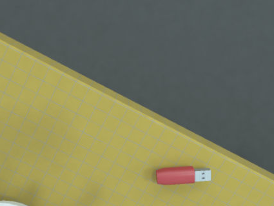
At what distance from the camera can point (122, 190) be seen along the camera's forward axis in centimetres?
25.0

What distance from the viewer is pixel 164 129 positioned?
0.241m

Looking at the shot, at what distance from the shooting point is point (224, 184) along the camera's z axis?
0.827 ft

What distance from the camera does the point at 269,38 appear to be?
86.3 cm

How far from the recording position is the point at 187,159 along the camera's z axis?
247 millimetres

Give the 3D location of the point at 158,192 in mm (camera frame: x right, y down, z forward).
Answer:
(16, 68, 251)

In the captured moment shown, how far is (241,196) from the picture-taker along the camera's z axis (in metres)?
0.254

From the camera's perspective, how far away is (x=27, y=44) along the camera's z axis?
2.768 feet

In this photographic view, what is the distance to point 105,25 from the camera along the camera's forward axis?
0.841 metres

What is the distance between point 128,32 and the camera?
846 mm

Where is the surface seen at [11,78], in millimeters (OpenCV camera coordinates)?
(-88, -17, 230)

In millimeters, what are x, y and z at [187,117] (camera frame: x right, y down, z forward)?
(136, 39, 898)
